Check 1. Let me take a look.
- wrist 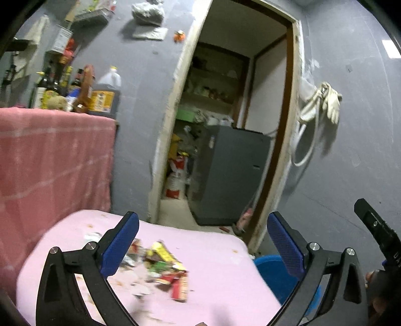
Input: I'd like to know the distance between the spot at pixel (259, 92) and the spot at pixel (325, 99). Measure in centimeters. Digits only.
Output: 109.7
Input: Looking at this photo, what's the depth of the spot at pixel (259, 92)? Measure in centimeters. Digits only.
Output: 153.0
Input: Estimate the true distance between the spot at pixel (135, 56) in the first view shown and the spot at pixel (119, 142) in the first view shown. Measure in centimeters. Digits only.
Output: 43.8
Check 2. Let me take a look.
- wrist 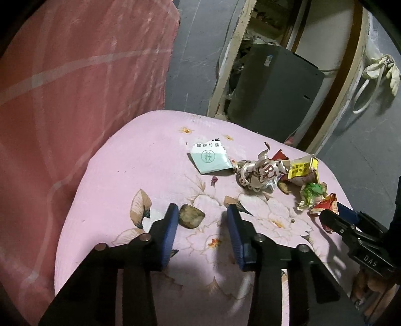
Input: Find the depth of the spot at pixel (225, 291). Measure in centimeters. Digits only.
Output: 7.9
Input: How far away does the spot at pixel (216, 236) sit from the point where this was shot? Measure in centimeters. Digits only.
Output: 11.0
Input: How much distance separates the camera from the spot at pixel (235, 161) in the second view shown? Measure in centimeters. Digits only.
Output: 19.3
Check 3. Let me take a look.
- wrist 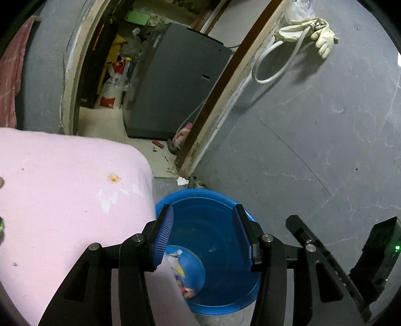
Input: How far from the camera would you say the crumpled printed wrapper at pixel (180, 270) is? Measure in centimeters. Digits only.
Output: 41.9
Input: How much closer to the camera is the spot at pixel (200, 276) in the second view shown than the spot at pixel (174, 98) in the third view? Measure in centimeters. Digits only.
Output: 86.4
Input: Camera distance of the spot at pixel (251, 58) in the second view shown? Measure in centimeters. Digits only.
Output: 101.7
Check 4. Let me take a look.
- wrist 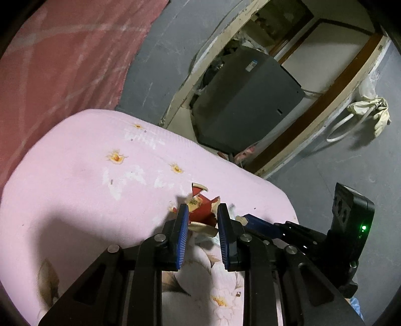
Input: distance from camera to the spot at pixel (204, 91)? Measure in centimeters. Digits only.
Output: 129.6
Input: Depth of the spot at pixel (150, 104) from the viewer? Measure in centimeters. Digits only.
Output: 53.1
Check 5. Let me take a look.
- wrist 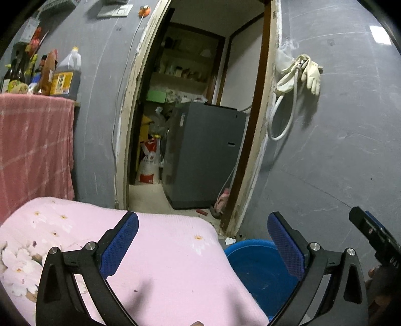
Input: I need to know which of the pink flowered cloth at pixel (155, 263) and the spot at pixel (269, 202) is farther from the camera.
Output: spot at pixel (269, 202)
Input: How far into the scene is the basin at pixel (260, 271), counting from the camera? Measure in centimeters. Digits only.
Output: 40.4
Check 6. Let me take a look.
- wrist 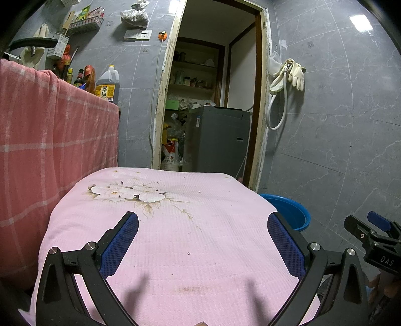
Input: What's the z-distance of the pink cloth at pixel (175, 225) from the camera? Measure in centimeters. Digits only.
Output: 20.5
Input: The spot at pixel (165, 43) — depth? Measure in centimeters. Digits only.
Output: 68.3
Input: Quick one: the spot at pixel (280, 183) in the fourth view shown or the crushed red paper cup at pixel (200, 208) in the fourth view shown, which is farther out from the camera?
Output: spot at pixel (280, 183) in the fourth view shown
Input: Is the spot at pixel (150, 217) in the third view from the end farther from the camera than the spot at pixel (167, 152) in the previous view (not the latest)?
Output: No.
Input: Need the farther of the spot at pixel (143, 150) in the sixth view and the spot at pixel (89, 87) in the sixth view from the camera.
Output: spot at pixel (143, 150) in the sixth view
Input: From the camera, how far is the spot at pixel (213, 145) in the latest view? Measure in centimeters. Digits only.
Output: 132.4
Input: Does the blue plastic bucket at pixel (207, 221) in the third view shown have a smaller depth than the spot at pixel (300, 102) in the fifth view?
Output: Yes.
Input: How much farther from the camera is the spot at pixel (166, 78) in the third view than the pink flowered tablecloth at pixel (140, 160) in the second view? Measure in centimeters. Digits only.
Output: 66.9
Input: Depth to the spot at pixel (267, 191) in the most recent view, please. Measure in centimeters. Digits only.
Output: 111.5
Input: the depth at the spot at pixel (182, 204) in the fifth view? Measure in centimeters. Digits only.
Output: 122.1
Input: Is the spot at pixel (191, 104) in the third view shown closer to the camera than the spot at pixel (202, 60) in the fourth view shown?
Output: No.
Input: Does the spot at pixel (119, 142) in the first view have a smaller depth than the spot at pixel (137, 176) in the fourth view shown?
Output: No.
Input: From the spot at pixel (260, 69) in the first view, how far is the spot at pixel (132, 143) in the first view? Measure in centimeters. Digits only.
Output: 177.8
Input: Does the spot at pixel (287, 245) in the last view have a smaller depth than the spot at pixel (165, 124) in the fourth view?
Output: Yes.
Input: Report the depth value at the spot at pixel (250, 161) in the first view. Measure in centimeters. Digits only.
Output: 120.6
